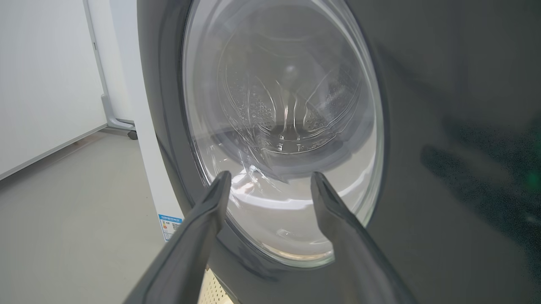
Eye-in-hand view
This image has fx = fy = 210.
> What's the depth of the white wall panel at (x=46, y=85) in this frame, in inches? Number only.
30.0
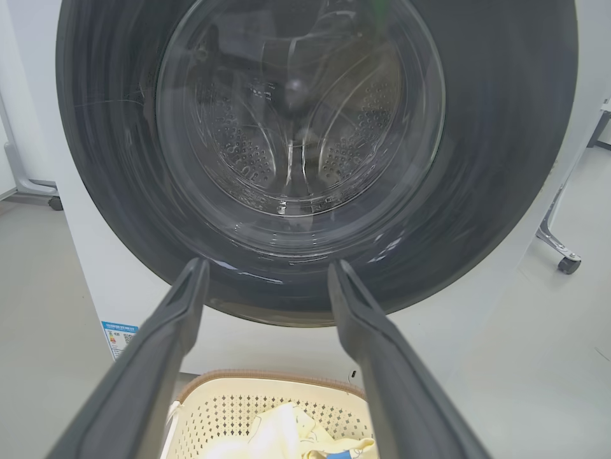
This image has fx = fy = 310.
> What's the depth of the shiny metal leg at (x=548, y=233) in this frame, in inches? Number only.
42.5
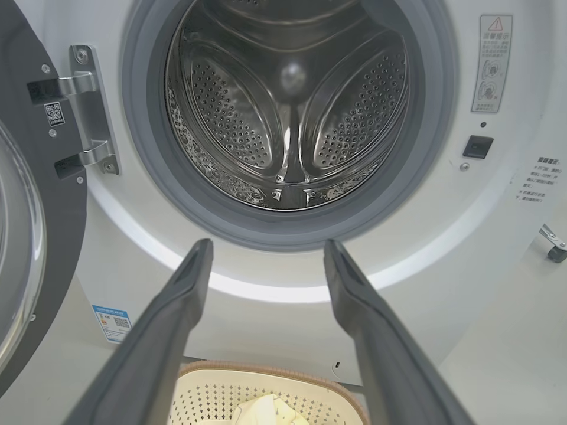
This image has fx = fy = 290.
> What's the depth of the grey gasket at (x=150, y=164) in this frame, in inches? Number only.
12.3
